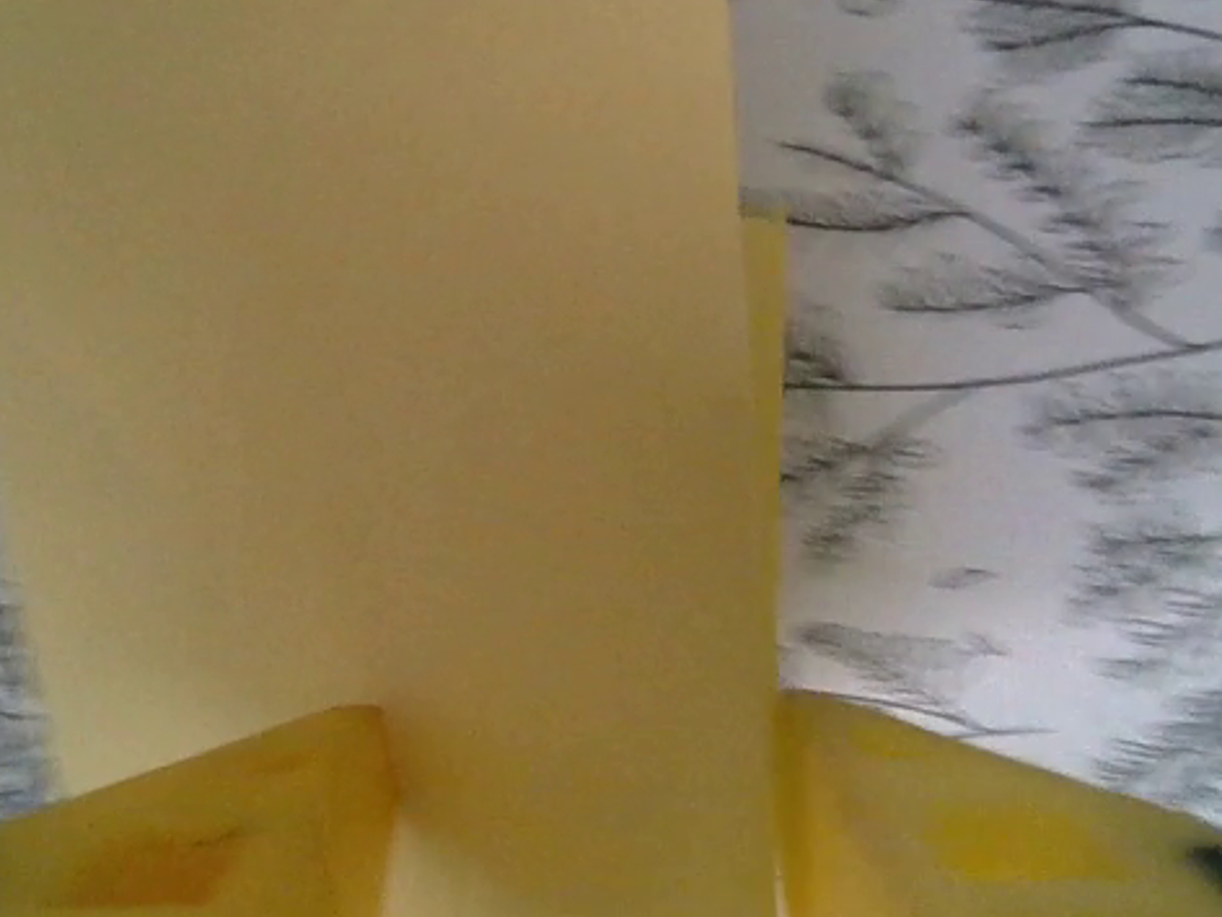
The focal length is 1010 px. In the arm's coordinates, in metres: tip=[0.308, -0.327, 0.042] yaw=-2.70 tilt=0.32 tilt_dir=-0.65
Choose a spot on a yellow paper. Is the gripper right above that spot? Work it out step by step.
Yellow paper: pixel (345, 275)
Spot straight below the gripper: (592, 701)
Offset right in the image ~ -0.026 m
Offset up in the image ~ 0.042 m
Image right, in the arm's axes = (cos(yaw), sin(yaw)) = (cos(-2.70), sin(-2.70)) = (-0.904, -0.427)
Image up, in the arm's axes = (-sin(yaw), cos(yaw)) = (0.427, -0.904)
Move = offset right * image right + offset up * image up = -0.026 * (-0.904, -0.427) + 0.042 * (0.427, -0.904) = (0.041, -0.027) m
Goal = tip + move = (0.308, -0.327) + (0.041, -0.027) = (0.349, -0.354) m
Length of the move = sqrt(0.041**2 + (-0.027)**2) = 0.049 m
Lined up (within 0.02 m)? 0.049 >= 0.02, so no
